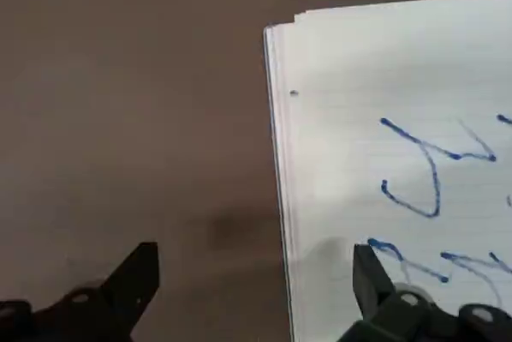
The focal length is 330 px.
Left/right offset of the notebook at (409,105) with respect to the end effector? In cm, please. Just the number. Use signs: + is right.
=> +7.2
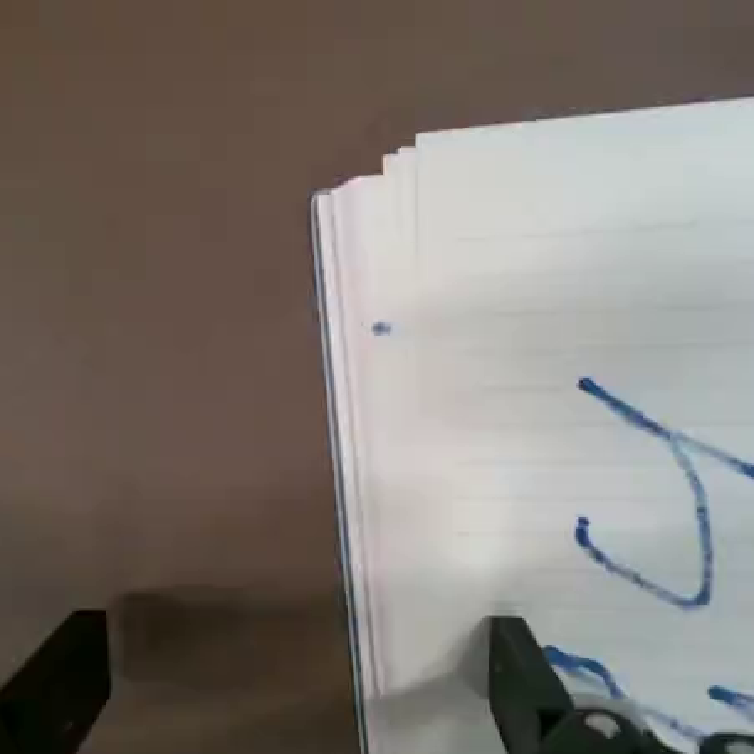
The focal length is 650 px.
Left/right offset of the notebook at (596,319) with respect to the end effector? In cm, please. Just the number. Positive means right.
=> +6.3
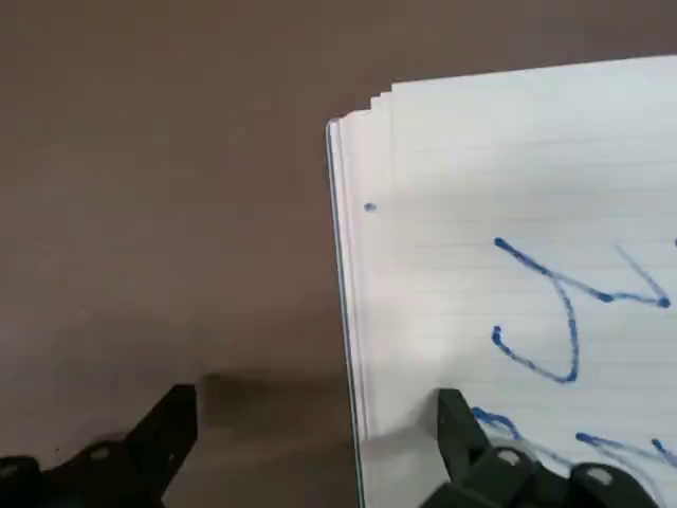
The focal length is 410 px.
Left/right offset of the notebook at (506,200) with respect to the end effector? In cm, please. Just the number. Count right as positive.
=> +6.4
